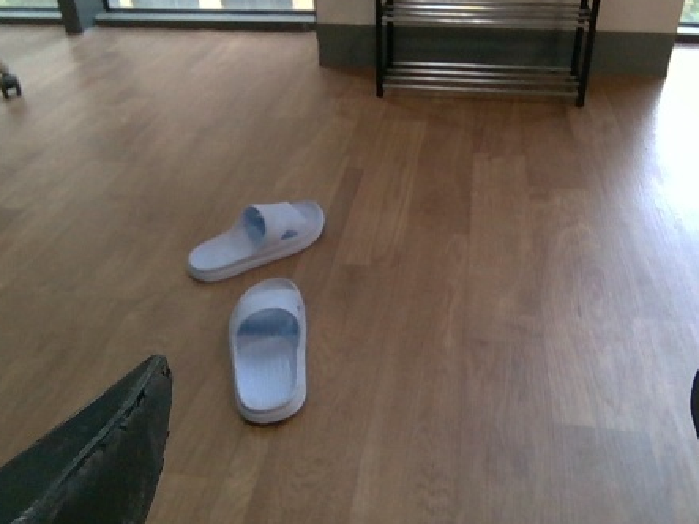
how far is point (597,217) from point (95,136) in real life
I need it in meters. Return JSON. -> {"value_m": 1.049}
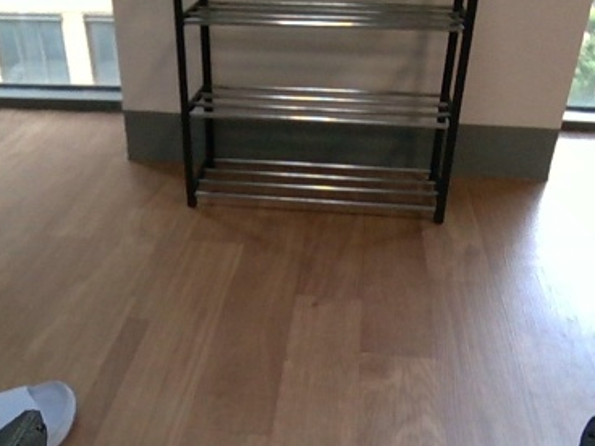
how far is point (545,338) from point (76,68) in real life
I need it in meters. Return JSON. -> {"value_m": 1.376}
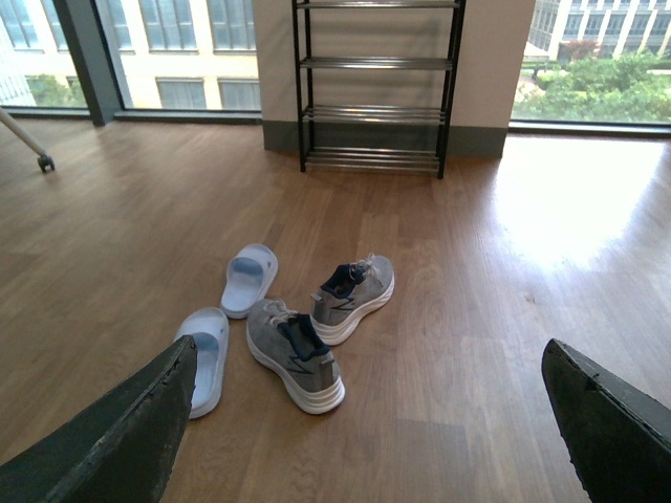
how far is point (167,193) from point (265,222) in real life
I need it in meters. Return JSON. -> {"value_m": 0.405}
